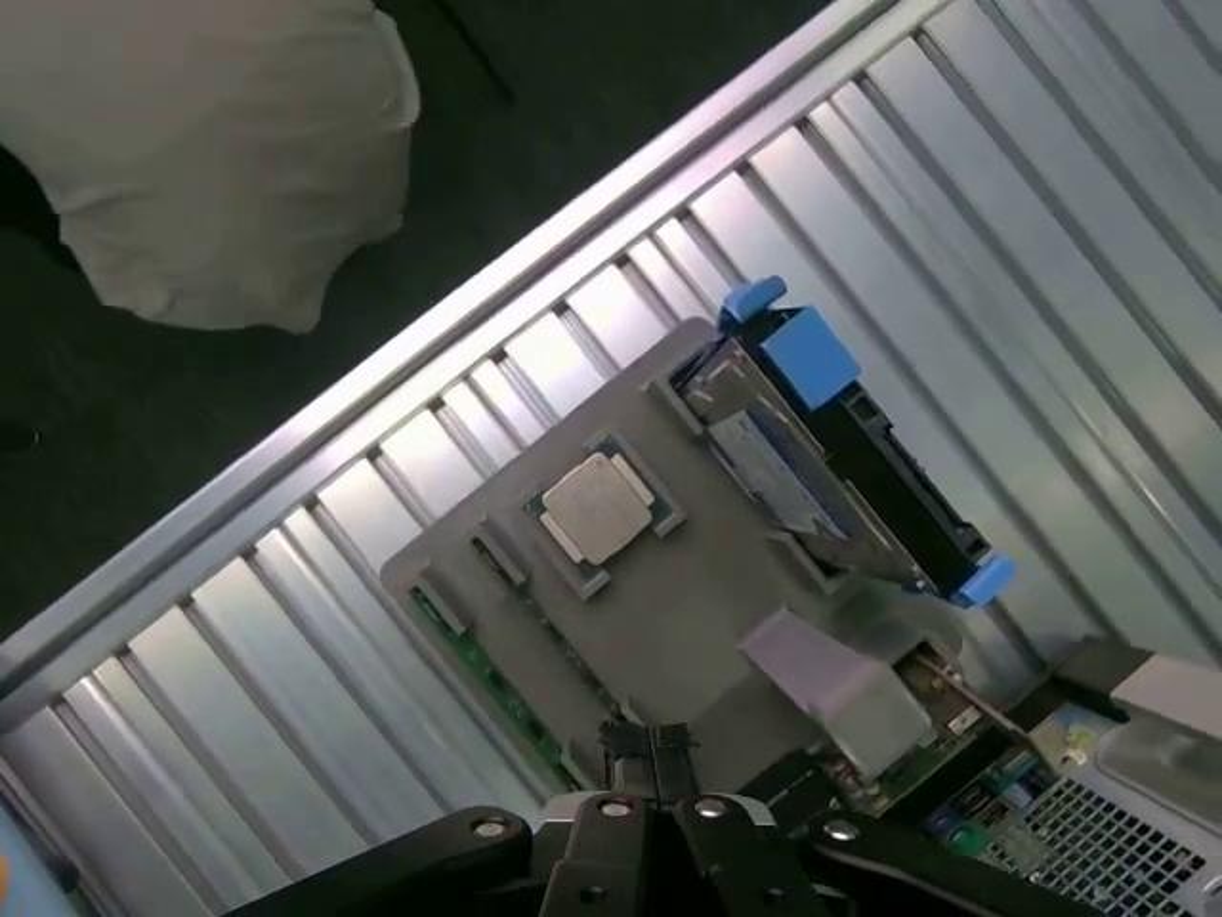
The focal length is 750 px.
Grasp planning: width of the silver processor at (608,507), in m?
Somewhere near 0.049m.
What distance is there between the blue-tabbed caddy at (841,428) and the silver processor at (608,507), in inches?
They're about 6.0in apart.
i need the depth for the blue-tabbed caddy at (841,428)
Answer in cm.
I'd estimate 22.9cm.
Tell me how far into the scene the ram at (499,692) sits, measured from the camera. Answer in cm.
I'd estimate 34.8cm.
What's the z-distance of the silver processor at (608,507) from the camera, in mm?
360mm, roughly.
